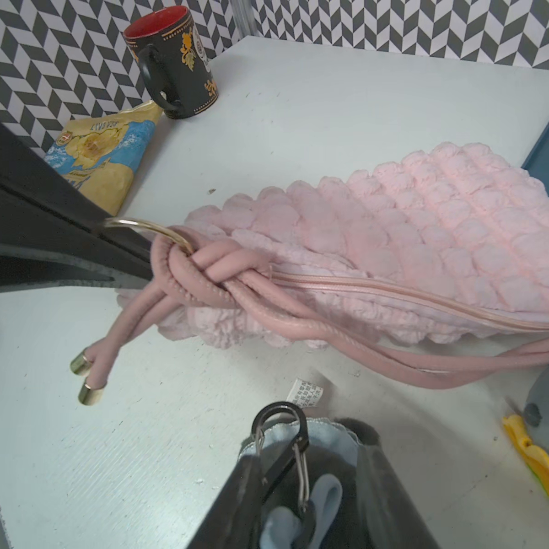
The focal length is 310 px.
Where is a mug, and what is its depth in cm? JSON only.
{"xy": [163, 40], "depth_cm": 41.7}
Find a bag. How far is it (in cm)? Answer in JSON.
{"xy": [440, 250], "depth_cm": 18.4}
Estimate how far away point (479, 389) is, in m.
0.20
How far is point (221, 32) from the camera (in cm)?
63.4
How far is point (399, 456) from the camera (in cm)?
19.1
